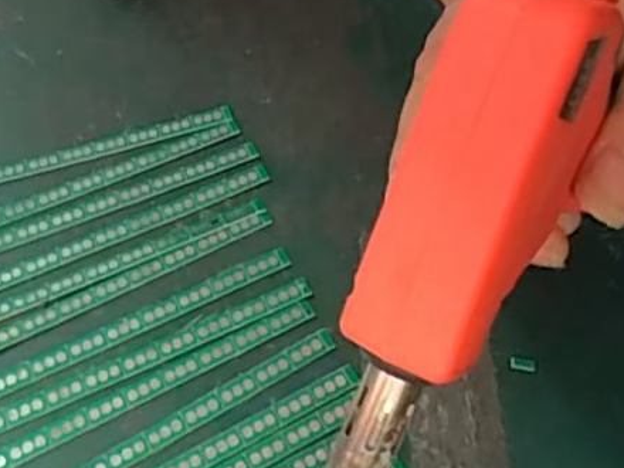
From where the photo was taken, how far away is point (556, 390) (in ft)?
0.878

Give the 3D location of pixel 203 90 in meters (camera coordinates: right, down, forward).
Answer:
(-0.044, -0.058, 0.324)

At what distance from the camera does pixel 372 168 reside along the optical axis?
1.019 feet

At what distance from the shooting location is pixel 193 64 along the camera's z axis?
1.088ft

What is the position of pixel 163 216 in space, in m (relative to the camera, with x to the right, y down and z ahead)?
(-0.054, -0.006, 0.294)

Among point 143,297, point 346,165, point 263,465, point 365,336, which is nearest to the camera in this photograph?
point 365,336

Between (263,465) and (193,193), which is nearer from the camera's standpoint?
(263,465)

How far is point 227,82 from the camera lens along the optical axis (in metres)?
0.326

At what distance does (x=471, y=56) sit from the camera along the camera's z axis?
0.164 metres

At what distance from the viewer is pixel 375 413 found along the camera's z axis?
185 millimetres

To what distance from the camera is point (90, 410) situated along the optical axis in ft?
0.840

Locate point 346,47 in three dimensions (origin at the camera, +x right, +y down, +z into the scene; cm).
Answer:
(1.4, -7.8, 34.0)

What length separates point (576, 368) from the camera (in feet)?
0.889

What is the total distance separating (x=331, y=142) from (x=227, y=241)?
2.34 inches

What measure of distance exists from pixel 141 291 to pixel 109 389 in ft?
0.116

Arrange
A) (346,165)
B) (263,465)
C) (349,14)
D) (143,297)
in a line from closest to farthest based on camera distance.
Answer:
(263,465), (143,297), (346,165), (349,14)

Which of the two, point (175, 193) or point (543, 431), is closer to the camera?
point (543, 431)

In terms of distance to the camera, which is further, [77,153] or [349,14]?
[349,14]

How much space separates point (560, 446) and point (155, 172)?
0.165m

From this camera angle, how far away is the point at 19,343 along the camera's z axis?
26.5 cm

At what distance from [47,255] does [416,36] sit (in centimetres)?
17.6

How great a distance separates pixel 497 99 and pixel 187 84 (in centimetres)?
18.7

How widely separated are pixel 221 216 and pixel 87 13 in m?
0.122
